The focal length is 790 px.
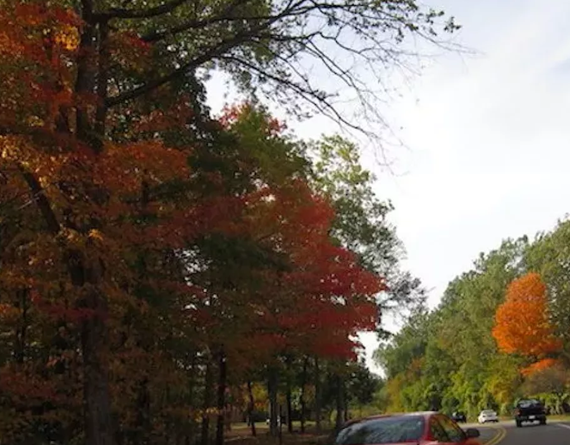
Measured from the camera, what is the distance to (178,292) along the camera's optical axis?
71.6ft

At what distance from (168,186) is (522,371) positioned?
64589mm

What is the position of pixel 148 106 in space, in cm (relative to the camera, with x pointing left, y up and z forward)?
(372, 318, 2143)

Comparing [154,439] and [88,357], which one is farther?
[154,439]

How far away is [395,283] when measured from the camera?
50.5 meters

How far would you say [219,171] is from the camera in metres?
22.1

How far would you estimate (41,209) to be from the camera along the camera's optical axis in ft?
58.0

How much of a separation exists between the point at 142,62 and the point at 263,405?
51544mm

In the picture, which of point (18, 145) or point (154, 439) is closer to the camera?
point (18, 145)

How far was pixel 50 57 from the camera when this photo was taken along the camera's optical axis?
630 inches

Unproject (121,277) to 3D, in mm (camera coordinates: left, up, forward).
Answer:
(4172, -1405, 20122)

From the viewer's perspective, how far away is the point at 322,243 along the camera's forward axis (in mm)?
30456

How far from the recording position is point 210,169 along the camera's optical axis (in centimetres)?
2187

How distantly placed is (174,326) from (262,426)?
54.5 m

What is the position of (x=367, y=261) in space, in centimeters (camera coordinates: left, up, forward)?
(-502, -235, 4798)

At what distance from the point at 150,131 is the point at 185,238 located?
322cm

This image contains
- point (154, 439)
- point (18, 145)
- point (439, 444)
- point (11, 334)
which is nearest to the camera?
point (439, 444)

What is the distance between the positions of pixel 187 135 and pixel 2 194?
6.11 metres

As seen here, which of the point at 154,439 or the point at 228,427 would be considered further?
the point at 228,427

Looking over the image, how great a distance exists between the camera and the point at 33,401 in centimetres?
1873

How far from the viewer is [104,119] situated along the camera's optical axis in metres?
18.1

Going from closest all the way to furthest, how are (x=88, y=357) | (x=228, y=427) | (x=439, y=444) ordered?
(x=439, y=444) < (x=88, y=357) < (x=228, y=427)

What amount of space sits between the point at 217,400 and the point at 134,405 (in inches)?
224
